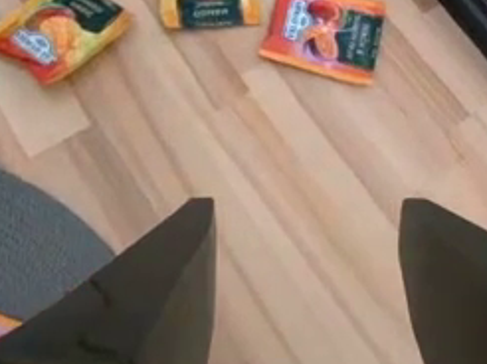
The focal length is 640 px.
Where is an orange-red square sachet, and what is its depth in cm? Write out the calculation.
Position in the image: (323, 40)
Opposite edges: (273, 17), (378, 45)
Span in pixels = sqrt((378 - 273)**2 + (45 - 17)**2) = 109 px
Actual span ~ 7.3 cm
Depth = focal length * actual span / span in pixels = 640 * 7.3 / 109 = 42.9 cm
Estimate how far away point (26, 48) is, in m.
0.395
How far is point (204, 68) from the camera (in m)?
0.416
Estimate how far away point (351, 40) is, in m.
0.431
